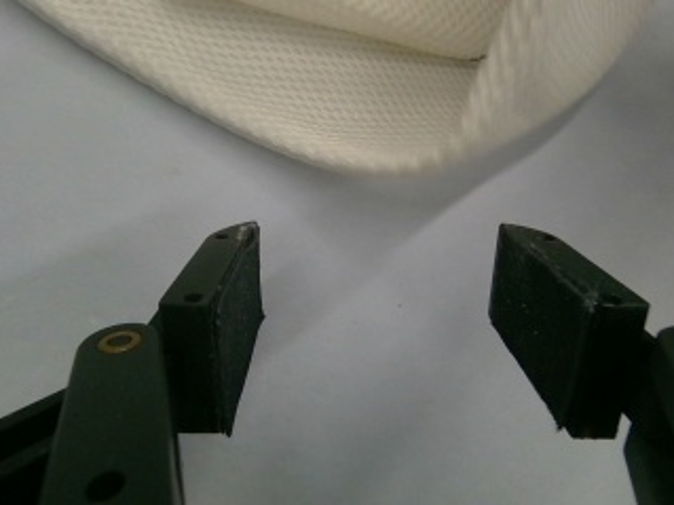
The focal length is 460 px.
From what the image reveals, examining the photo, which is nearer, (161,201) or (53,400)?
(53,400)

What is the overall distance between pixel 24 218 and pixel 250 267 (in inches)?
3.01

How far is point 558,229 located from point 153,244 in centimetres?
15.5

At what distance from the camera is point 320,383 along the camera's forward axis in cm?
13.6

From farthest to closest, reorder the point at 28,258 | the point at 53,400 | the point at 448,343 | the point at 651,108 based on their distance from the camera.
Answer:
the point at 651,108 → the point at 448,343 → the point at 28,258 → the point at 53,400

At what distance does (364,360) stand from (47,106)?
124 mm

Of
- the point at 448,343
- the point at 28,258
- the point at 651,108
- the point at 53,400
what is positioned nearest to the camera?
the point at 53,400

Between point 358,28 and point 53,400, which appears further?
point 358,28

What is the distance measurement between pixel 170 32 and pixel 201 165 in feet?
0.149

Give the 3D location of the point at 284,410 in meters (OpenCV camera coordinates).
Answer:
(-0.015, 0.045, 0.130)

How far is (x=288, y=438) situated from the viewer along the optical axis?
0.128 meters

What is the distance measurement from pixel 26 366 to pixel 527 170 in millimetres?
189

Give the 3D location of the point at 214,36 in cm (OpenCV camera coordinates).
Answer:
(-4.2, -7.3, 15.4)

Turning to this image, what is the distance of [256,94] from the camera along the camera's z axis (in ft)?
0.518

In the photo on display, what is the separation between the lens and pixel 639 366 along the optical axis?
0.070m

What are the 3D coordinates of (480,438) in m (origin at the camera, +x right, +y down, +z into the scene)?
(0.046, 0.059, 0.146)

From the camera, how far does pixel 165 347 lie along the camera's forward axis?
0.070 m

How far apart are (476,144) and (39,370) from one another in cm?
16.3

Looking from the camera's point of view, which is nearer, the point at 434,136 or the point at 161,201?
the point at 161,201

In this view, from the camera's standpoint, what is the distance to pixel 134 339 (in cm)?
6.7

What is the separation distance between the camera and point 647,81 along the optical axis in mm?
242

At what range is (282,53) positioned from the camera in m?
0.164

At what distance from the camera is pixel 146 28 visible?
0.146 meters
